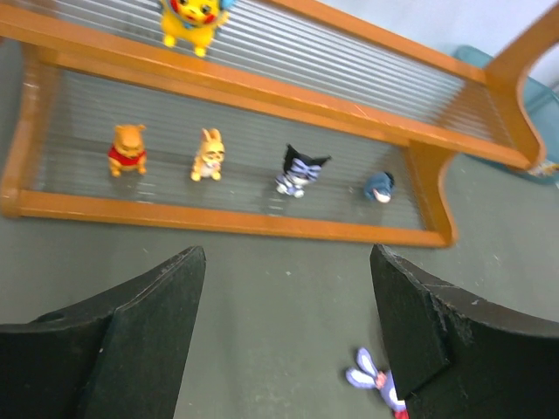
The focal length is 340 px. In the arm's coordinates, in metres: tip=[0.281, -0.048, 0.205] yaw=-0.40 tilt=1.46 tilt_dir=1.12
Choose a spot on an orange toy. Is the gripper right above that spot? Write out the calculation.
Orange toy: at (127, 153)
Going straight down, the gripper lands at: (197, 340)
Offset right in the image ≈ -0.093 m
Offset up in the image ≈ 0.133 m
Image right, in the arm's axes = (cos(yaw), sin(yaw)) = (cos(-0.40), sin(-0.40)) = (0.921, -0.389)
Image up, in the arm's axes = (-sin(yaw), cos(yaw)) = (0.389, 0.921)
Move = offset right · image right + offset up · image up = -0.093 · (0.921, -0.389) + 0.133 · (0.389, 0.921) = (-0.034, 0.159) m
Target = tip + move = (0.281, -0.048) + (-0.034, 0.159) = (0.247, 0.111) m
Distance to move = √((-0.034)² + 0.159²) = 0.163 m
Lined up (within 0.02 m)? 0.163 ≥ 0.02, so no
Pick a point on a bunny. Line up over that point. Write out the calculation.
Bunny: at (368, 379)
Going straight down, the gripper lands at: (197, 340)
Offset right in the image ≈ 0.168 m
Offset up in the image ≈ -0.022 m
Image right, in the arm's axes = (cos(yaw), sin(yaw)) = (cos(-0.40), sin(-0.40)) = (0.921, -0.389)
Image up, in the arm's axes = (-sin(yaw), cos(yaw)) = (0.389, 0.921)
Move = offset right · image right + offset up · image up = 0.168 · (0.921, -0.389) + (-0.022) · (0.389, 0.921) = (0.146, -0.086) m
Target = tip + move = (0.281, -0.048) + (0.146, -0.086) = (0.427, -0.134) m
Distance to move = √(0.146² + (-0.086)²) = 0.169 m
Lined up to begin with (within 0.02 m)? 0.169 ≥ 0.02, so no
